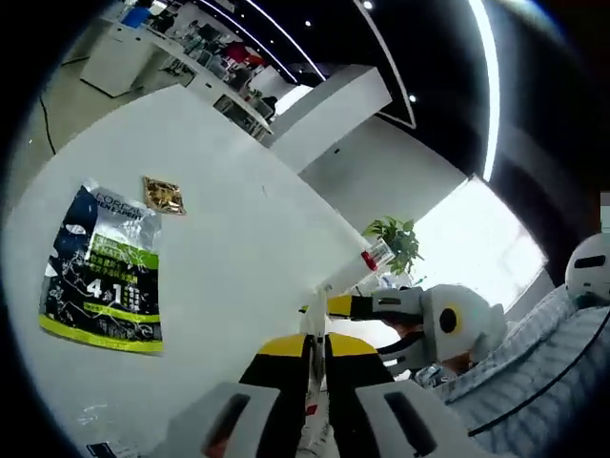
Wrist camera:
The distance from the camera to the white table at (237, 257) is 0.27 meters.
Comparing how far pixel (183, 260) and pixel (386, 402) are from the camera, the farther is pixel (183, 260).
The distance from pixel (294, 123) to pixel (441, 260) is 2.63 meters.
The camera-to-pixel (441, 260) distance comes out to 2.12 meters.
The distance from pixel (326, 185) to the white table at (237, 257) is 3.20 meters.
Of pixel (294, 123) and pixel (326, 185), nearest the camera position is pixel (294, 123).
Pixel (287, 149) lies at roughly 2.65 meters from the camera.
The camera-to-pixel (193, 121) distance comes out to 0.41 meters.
